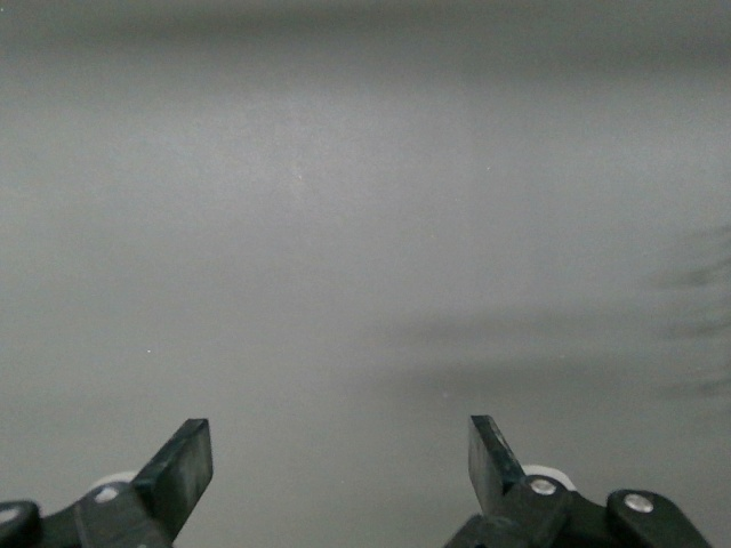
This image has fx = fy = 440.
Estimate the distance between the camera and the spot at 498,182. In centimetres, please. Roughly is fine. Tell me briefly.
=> 54 cm.
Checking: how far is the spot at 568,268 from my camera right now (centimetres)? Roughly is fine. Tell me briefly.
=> Depth: 55 cm.
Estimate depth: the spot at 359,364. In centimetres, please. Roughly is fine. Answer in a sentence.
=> The camera is 57 cm from the spot at 359,364.
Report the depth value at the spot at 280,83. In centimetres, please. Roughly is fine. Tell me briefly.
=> 53 cm.
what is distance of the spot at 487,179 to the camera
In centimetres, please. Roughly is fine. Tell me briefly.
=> 54 cm.
